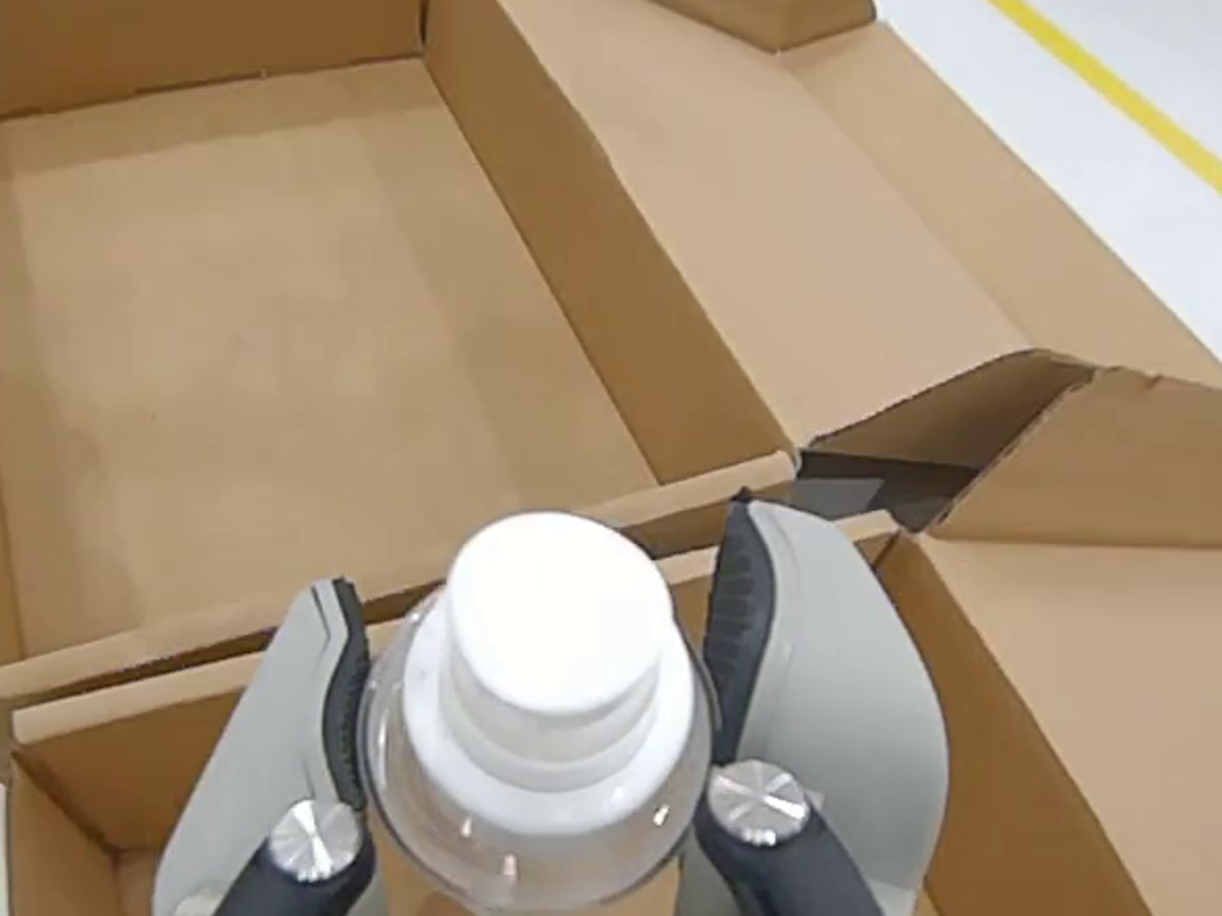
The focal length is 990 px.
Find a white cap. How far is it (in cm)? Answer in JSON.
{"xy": [553, 675], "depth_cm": 9.0}
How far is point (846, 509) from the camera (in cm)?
27.5
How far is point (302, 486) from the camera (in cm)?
32.4
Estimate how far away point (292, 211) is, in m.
0.39
